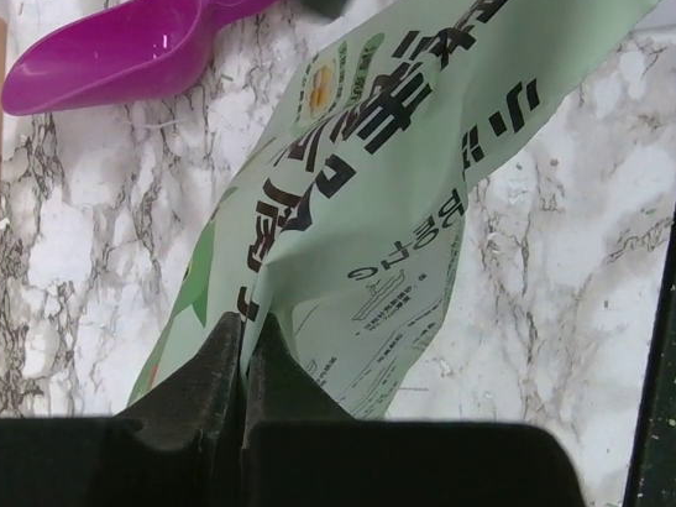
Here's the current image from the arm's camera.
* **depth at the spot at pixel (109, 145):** 31.5 cm
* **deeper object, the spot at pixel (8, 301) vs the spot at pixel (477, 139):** the spot at pixel (8, 301)
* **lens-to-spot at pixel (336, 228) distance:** 11.1 cm
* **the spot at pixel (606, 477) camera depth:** 33.4 cm
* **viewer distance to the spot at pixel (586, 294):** 32.8 cm
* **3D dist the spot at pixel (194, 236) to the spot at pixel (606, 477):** 28.4 cm
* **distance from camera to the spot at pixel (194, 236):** 31.8 cm
